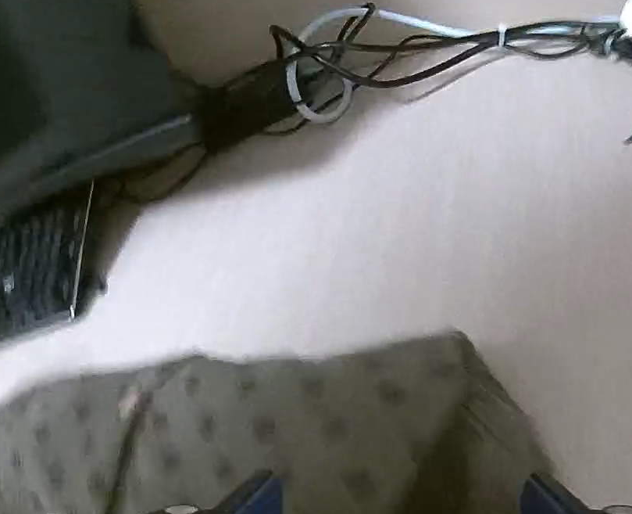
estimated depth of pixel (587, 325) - 25.4 cm
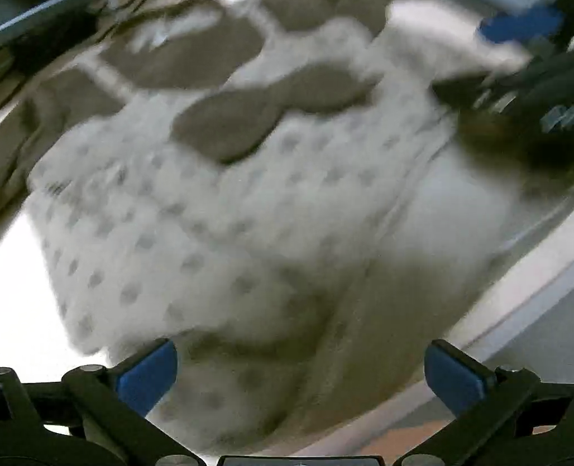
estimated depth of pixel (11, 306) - 21.7 cm
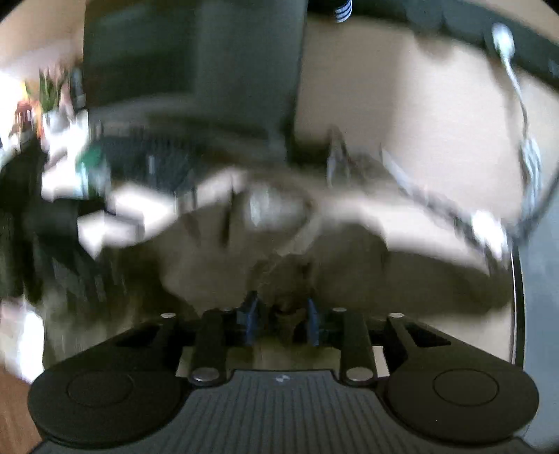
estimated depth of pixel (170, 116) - 42.1 cm
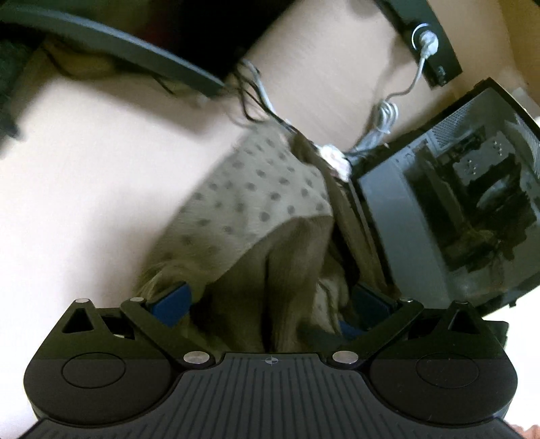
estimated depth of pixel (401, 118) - 47.2 cm
